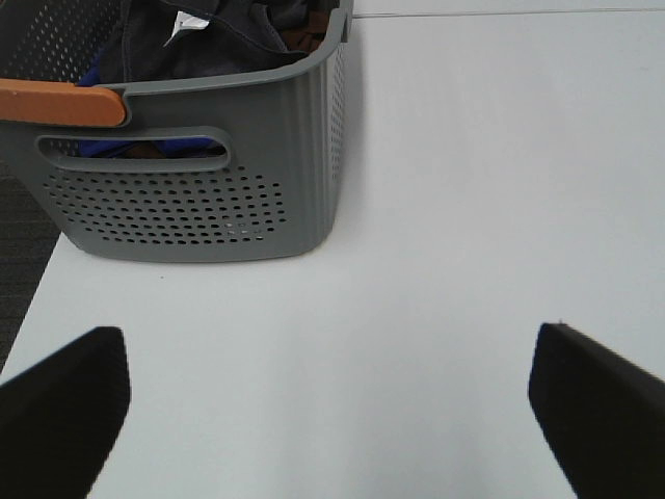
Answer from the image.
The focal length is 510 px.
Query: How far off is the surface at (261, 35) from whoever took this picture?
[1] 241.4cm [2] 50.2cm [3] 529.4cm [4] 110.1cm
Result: [2]
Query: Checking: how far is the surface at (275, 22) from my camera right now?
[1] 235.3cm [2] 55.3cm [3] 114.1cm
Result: [2]
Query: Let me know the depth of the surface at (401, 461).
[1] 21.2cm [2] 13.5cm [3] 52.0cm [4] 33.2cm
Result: [4]
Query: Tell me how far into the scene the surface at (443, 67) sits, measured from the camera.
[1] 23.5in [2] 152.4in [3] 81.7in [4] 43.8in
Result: [1]
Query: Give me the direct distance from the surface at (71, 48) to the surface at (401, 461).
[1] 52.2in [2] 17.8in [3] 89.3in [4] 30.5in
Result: [2]
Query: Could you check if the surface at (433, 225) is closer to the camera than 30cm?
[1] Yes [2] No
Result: [2]
